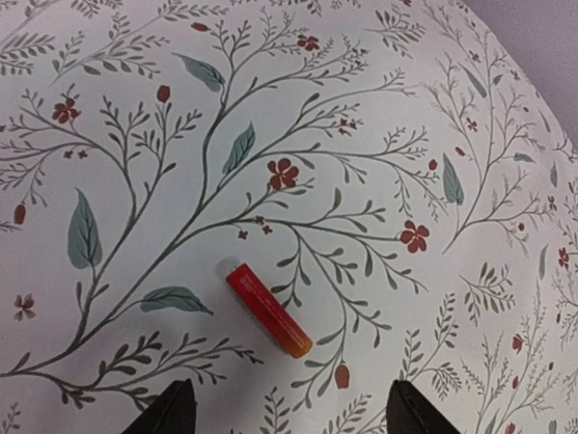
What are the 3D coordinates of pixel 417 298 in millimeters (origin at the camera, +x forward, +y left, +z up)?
(165, -64, -40)

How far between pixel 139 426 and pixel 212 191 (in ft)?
0.327

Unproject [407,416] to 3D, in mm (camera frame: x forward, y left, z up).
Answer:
(76, -30, -50)

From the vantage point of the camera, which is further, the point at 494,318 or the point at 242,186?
the point at 494,318

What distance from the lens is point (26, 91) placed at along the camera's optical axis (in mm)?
130

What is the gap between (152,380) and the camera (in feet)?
0.385

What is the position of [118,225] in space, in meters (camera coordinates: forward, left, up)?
(0.130, 0.068, -0.003)

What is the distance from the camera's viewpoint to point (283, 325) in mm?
131

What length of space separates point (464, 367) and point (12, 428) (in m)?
0.214

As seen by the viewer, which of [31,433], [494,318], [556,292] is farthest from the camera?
[556,292]

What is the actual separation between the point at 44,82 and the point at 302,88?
5.24 inches

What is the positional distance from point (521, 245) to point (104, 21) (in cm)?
29.1

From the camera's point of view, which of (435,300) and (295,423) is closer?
(295,423)

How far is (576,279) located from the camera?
224mm

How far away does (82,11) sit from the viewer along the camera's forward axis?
15.1cm

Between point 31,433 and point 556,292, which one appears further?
point 556,292

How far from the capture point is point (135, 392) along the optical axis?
0.114 metres

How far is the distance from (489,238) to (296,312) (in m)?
0.134

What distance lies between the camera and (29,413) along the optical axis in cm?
9.6

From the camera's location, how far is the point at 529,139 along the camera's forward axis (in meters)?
0.250

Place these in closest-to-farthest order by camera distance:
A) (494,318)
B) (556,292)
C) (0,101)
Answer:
1. (0,101)
2. (494,318)
3. (556,292)

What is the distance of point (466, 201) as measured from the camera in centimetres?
19.7
